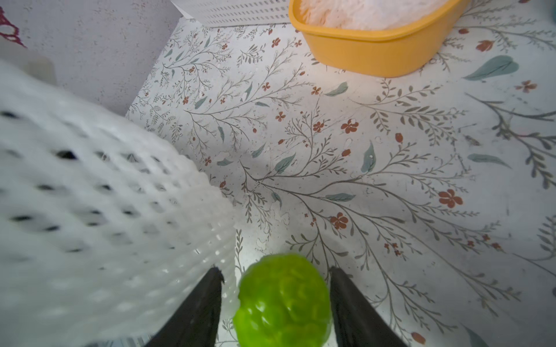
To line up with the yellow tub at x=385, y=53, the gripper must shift right.
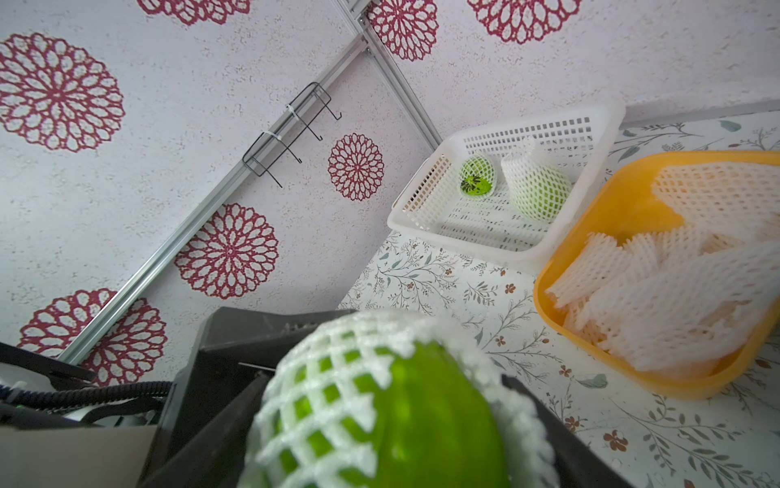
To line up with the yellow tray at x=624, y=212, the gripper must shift right.
